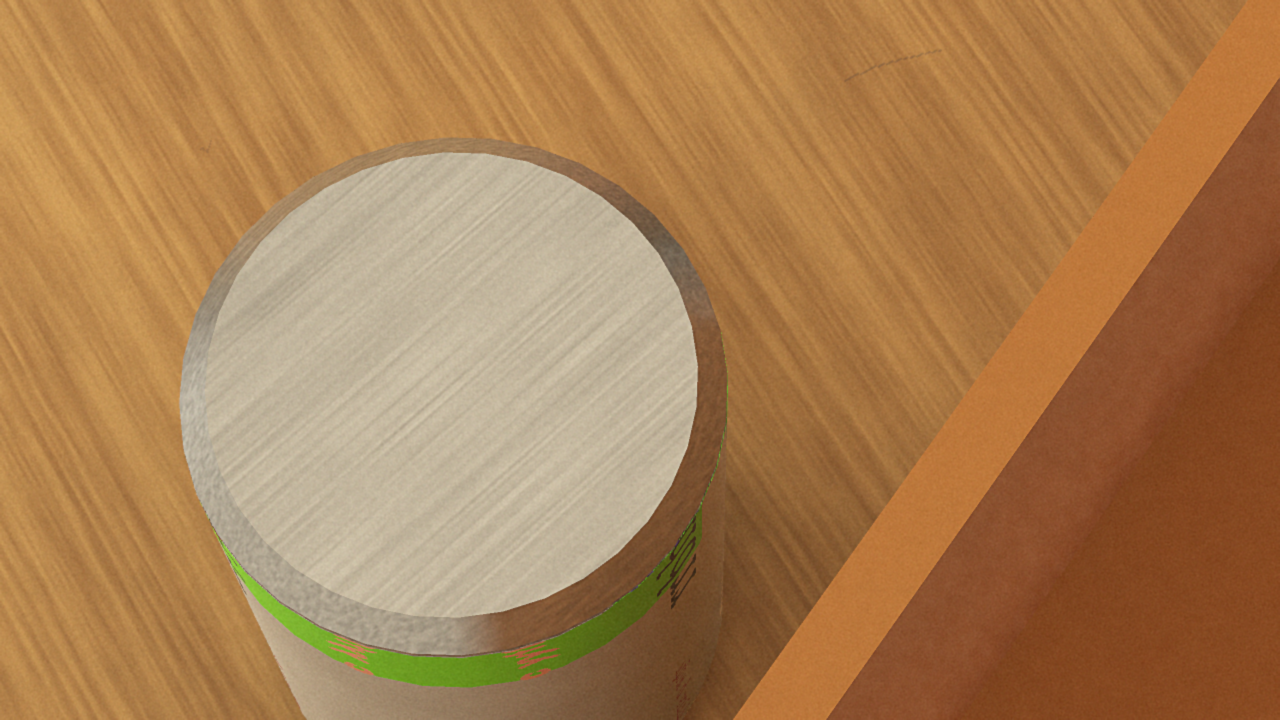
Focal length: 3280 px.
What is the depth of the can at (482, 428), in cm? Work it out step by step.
Physical size: about 7.3 cm
Opposite edges: (182, 428), (726, 428)
Apparent size = 726 - 182 = 544 px
Distance = focal length * physical size / apparent size = 3280 * 7.3 / 544 = 44.0 cm
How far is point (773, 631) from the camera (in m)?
0.540
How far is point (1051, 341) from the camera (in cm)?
37.6
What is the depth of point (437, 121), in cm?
57.2
